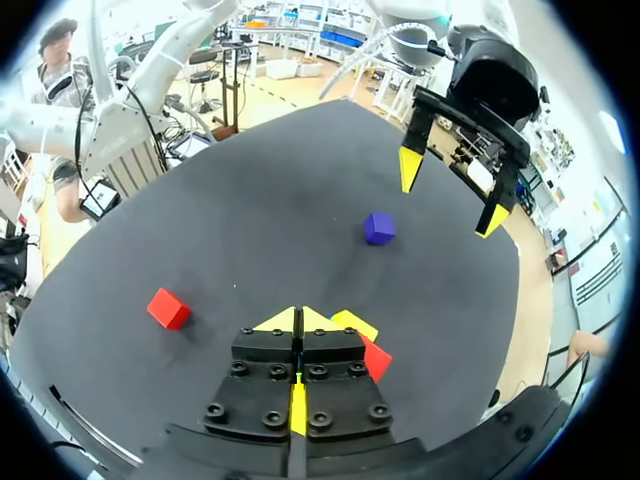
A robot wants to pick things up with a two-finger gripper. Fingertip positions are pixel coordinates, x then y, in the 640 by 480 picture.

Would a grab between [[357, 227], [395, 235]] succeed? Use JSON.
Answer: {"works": true}

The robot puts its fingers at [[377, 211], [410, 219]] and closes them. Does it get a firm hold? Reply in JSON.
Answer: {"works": false, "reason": "misses"}

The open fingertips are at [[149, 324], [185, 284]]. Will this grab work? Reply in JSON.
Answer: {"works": true}

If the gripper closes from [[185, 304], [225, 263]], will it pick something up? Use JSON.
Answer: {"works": false, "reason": "finger_hits_object"}

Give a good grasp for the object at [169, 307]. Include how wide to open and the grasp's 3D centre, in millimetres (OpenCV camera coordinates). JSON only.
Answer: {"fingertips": [[161, 328], [182, 292]], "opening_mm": 49, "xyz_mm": [-141, 81, 177]}

